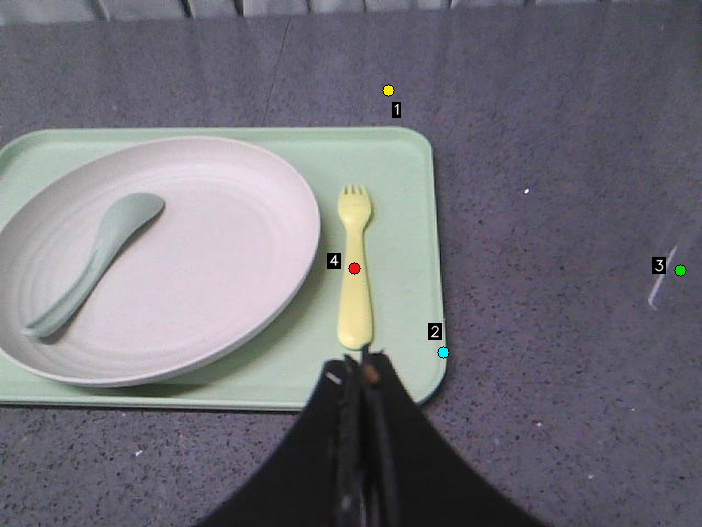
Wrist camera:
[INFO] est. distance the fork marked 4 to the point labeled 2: 89 mm.
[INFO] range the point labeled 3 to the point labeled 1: 305 mm.
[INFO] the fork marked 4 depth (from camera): 369 mm.
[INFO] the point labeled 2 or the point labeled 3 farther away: The point labeled 3.
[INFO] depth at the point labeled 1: 538 mm.
